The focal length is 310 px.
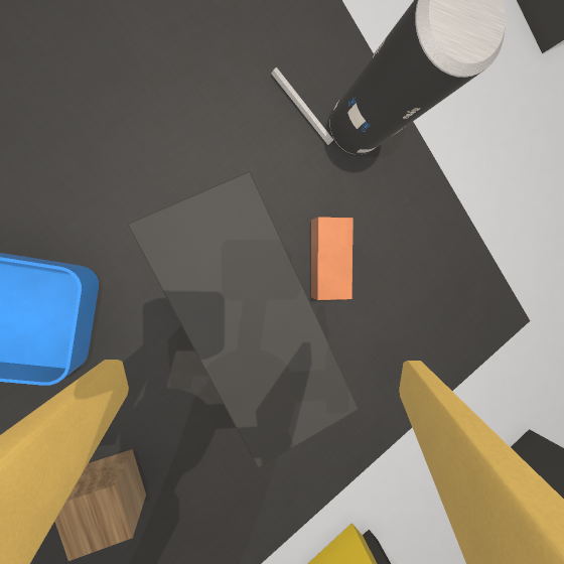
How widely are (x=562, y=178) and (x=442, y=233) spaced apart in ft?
5.618

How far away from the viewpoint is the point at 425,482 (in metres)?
1.451

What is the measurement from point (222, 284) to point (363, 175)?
0.180 meters

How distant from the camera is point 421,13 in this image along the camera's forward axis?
0.506ft

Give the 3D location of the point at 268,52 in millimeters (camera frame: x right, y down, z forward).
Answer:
(-12, -199, 268)

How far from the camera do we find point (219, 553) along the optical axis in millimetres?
292

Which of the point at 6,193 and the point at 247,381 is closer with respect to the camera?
the point at 247,381

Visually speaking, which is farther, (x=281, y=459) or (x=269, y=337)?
(x=281, y=459)

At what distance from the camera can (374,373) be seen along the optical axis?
1.019 ft

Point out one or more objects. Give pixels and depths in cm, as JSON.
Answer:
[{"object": "block", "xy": [331, 258], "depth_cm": 27.1}, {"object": "can", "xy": [417, 68], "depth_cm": 16.8}, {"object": "tray", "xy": [44, 318], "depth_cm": 24.6}]

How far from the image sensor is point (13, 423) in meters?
0.250

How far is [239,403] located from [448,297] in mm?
241

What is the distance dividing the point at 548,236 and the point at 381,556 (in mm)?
1627

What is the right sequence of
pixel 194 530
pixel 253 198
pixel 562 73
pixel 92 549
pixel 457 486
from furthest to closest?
pixel 562 73 > pixel 194 530 > pixel 92 549 > pixel 253 198 > pixel 457 486

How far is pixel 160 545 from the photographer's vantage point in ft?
0.922

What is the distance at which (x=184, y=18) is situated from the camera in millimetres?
253

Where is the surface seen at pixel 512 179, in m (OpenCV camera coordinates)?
(1.060, -0.471, 1.421)

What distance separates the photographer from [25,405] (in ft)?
0.824
